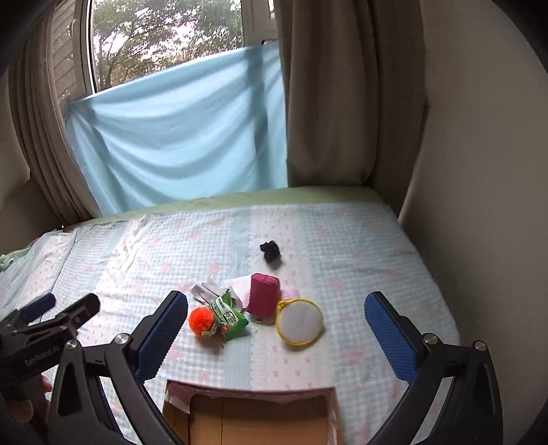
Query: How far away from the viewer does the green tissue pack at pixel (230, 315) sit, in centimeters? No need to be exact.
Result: 46
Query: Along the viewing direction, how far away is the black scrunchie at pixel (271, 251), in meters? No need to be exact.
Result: 0.59
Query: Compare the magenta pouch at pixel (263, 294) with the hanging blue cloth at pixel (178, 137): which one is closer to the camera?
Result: magenta pouch
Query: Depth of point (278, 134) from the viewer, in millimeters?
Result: 928
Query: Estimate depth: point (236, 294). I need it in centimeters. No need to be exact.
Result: 53
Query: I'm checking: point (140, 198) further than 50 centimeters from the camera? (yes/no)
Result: Yes
